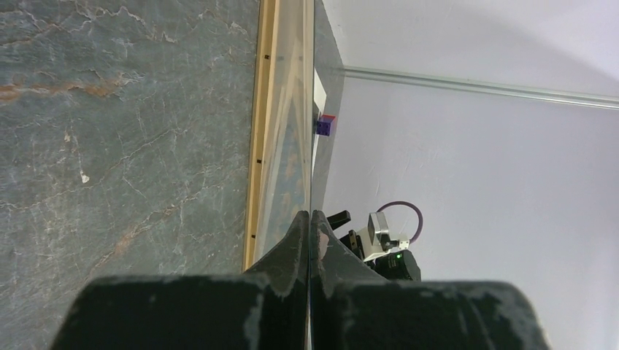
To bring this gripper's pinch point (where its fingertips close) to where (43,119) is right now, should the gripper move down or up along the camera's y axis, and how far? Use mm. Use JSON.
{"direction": "up", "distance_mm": 45}

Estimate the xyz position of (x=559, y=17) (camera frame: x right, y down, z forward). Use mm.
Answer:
(444, -287, 566)

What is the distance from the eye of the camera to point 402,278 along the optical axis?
0.526 metres

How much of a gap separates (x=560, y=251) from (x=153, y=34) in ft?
3.860

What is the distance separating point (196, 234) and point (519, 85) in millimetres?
1017

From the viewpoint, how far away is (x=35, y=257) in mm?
154

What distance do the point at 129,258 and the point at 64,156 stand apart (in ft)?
0.291

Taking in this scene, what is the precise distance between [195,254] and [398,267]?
35.1 centimetres

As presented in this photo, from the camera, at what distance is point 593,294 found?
3.074 feet

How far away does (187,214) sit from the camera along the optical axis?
27.6cm

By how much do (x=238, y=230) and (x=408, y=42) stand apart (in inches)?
25.09

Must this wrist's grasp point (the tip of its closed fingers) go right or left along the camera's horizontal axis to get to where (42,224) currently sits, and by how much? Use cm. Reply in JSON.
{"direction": "left", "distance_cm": 13.2}

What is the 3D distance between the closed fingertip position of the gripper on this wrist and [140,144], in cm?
13.4

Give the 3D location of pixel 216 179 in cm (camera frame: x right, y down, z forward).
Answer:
(-9.8, 0.4, 31.6)

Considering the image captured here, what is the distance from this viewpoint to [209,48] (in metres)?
0.264

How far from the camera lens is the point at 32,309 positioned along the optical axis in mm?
157

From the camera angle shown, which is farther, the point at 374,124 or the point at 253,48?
the point at 374,124

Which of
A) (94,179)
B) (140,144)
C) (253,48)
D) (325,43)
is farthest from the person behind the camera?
(325,43)

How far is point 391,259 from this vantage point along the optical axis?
537 mm

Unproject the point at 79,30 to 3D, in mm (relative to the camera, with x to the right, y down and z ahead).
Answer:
(-117, -72, 155)

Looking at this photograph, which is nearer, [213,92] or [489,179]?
[213,92]

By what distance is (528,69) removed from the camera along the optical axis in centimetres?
80.8

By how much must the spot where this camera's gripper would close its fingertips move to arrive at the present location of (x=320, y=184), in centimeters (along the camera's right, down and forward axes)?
(1.8, 0.7, 76.4)

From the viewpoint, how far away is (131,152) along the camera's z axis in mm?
202

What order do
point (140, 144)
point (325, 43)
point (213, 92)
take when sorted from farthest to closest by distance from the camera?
1. point (325, 43)
2. point (213, 92)
3. point (140, 144)

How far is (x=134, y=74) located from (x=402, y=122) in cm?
92.2

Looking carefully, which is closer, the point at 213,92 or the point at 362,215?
the point at 213,92
